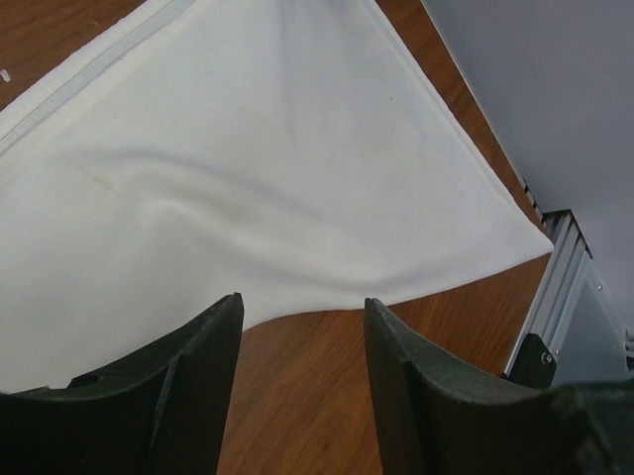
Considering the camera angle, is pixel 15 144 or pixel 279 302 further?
pixel 279 302

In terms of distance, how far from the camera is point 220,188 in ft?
0.843

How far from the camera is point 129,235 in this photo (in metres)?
0.223

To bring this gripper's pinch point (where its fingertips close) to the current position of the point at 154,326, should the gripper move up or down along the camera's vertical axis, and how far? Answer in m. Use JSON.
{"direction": "down", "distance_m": 0.026}

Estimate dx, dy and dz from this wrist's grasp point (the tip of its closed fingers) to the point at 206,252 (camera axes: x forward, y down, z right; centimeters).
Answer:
(10.1, -1.7, -6.7)

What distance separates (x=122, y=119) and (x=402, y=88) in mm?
252

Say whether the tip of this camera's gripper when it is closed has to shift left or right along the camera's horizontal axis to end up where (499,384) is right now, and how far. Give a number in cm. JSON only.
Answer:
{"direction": "right", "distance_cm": 4.0}

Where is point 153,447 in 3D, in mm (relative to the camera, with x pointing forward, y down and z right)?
(68, 37, -30)

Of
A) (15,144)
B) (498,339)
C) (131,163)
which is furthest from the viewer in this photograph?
(498,339)

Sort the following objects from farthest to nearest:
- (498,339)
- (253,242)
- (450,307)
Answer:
(498,339), (450,307), (253,242)

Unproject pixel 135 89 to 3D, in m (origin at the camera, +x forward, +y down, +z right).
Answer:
(0.230, -0.091, -0.113)

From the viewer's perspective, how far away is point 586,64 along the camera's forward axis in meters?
0.402

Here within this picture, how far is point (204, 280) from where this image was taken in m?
0.247

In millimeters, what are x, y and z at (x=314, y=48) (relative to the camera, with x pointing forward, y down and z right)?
(310, -155, -7)

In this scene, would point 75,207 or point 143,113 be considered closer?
point 75,207

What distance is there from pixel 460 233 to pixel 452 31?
0.242 meters

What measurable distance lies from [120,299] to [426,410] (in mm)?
204

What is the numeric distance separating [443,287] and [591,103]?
0.273 metres

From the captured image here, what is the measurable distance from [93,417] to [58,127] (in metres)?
0.211

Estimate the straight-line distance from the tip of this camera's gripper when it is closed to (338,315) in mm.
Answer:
164

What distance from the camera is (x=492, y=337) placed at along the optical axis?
43.0 cm

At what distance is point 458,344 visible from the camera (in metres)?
0.393

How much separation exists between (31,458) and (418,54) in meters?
0.424

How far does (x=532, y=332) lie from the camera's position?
1.557 feet

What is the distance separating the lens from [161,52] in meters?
0.240

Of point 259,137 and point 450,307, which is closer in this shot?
point 259,137

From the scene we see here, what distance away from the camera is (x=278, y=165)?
28.4 centimetres
